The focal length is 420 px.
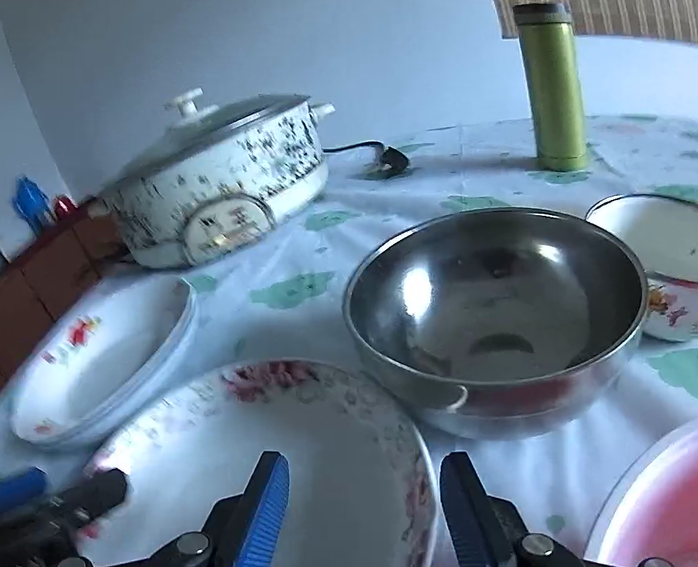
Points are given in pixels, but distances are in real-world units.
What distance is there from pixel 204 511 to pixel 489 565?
0.154 meters

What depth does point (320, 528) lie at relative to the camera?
14.9 cm

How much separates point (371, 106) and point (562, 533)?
70.75 inches

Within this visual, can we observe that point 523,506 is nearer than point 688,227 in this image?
Yes

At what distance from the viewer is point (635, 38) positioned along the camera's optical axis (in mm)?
1234

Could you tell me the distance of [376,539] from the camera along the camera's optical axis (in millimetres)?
135

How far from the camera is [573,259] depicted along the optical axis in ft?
0.575

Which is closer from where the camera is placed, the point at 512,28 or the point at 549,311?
the point at 549,311

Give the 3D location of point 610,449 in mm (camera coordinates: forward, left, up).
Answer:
(141, -109, -65)

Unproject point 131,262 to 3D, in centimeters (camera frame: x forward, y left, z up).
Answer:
(50.1, 28.3, 3.6)

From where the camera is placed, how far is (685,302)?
0.488ft

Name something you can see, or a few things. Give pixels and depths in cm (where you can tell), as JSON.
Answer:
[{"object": "small enamel bowl", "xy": [681, 266], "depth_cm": 21.4}, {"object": "pink-flowered plate", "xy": [289, 499]}, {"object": "steel bowl", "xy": [496, 314], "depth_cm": 18.9}]

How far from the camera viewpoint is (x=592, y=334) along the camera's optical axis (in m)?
0.151

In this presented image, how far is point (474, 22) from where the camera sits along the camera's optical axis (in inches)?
55.37

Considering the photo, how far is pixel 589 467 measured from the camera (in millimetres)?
137

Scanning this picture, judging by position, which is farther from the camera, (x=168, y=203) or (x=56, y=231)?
(x=56, y=231)

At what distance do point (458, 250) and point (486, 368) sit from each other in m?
0.063

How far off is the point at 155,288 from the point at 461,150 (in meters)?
0.412
